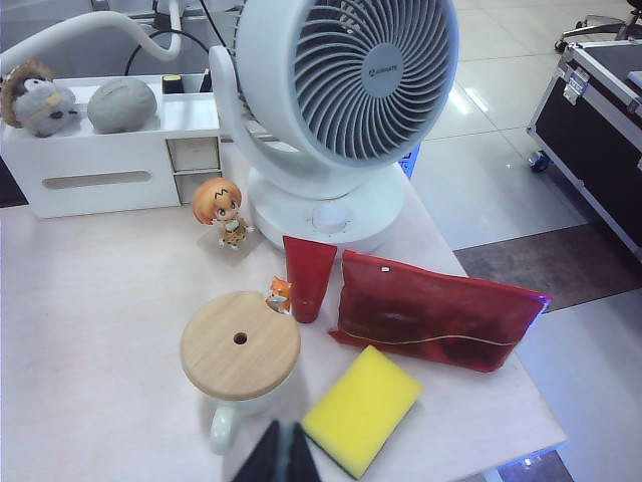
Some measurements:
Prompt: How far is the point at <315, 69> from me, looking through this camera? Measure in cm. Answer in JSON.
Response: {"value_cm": 38.7}

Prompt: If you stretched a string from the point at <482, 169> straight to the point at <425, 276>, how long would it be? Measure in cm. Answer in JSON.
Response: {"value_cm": 163.9}

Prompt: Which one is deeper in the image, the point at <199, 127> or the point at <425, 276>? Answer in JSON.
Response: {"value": "point at <199, 127>"}

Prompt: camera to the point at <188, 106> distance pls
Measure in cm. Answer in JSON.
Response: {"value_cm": 56.0}

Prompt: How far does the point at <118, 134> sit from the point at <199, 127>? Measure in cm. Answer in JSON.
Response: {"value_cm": 8.7}

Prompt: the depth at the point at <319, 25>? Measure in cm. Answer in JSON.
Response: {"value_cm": 37.1}

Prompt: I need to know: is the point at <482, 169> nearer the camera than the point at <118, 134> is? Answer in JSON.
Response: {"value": false}

